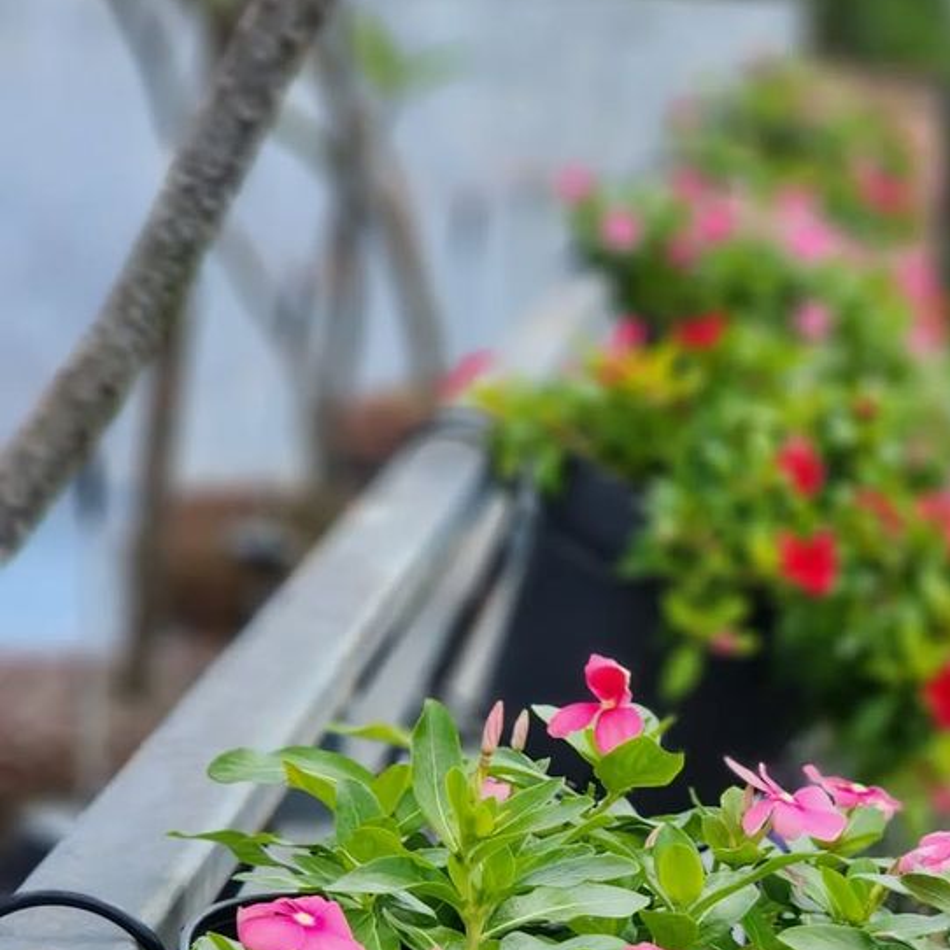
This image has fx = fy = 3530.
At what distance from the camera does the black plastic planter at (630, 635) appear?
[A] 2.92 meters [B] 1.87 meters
B
